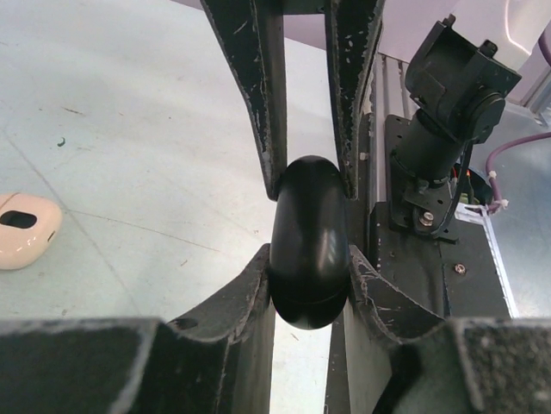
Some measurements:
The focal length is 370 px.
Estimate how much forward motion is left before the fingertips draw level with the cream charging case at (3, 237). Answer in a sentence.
In the gripper's forward direction, the gap from the tips to the cream charging case at (3, 237) measures 46 mm.
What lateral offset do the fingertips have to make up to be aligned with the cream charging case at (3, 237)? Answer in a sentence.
To be in line with the cream charging case at (3, 237), the fingertips should slide 187 mm to the left.
